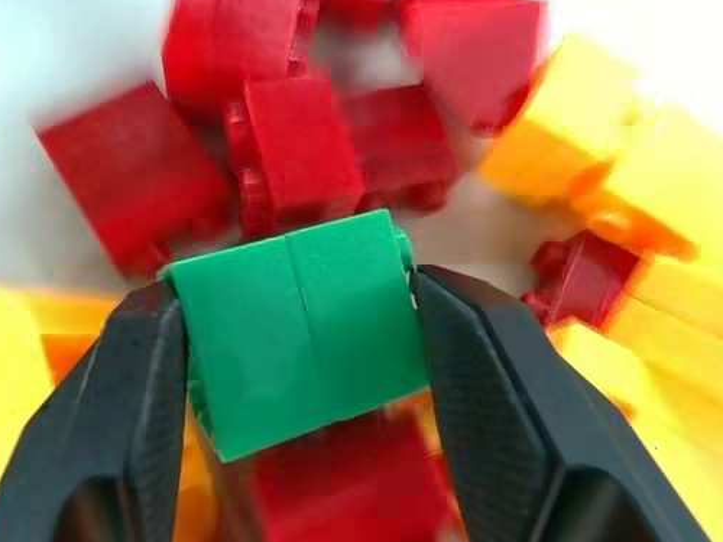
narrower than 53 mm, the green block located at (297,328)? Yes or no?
Yes.
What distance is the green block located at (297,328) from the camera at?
9.2 cm.
